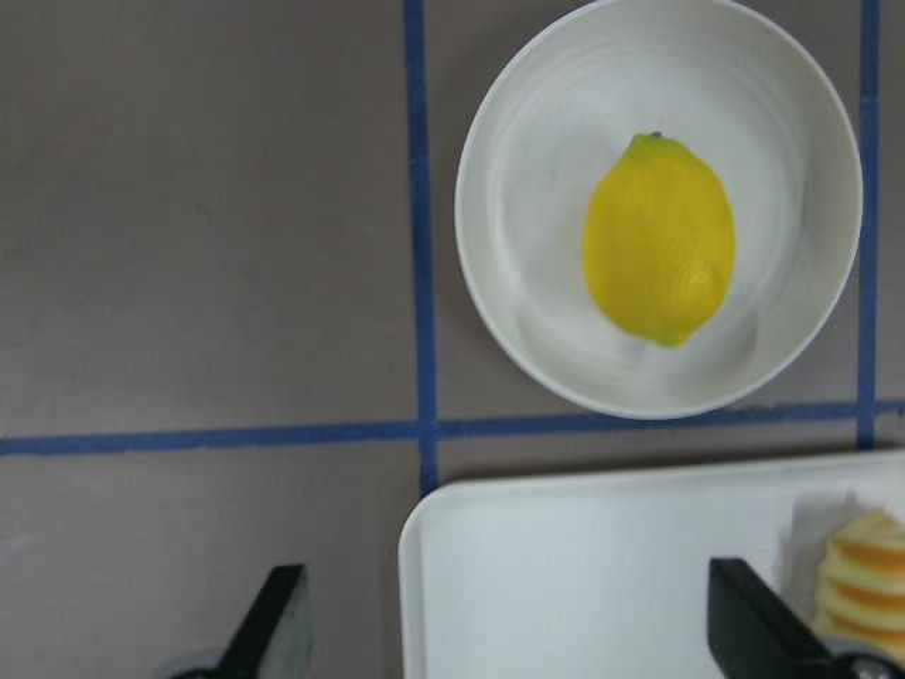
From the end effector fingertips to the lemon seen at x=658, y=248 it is 168 mm.
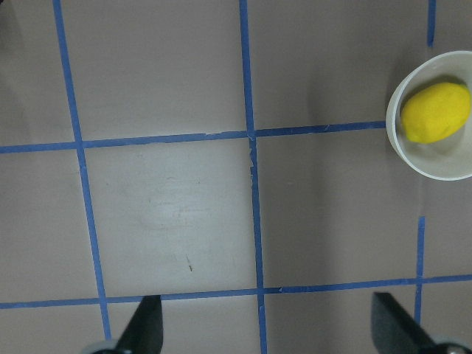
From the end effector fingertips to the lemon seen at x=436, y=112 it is 366 mm.
